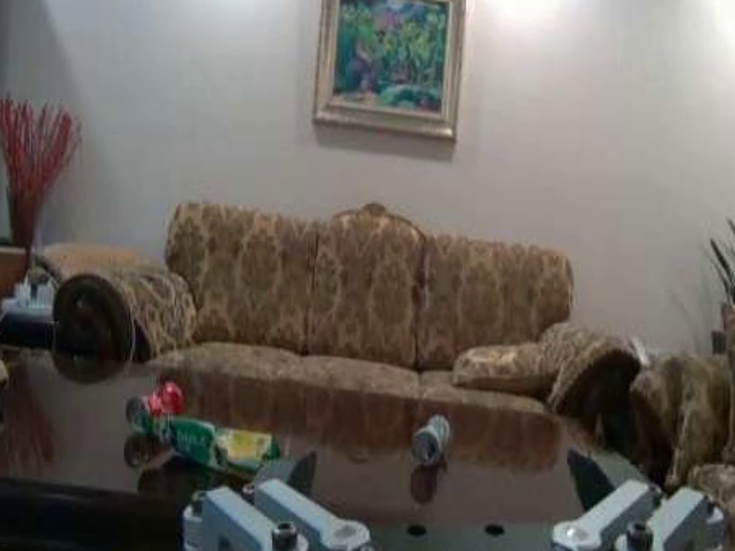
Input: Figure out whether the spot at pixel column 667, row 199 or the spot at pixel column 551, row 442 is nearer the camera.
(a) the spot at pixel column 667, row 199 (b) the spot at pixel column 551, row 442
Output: b
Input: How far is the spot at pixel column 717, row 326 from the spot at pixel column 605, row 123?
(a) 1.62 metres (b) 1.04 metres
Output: b
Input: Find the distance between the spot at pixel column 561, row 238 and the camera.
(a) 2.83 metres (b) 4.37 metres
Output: a
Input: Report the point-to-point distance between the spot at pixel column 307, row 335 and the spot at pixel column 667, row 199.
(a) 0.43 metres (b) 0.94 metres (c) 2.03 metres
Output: c
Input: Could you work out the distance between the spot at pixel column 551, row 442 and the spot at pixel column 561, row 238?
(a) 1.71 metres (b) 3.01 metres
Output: a
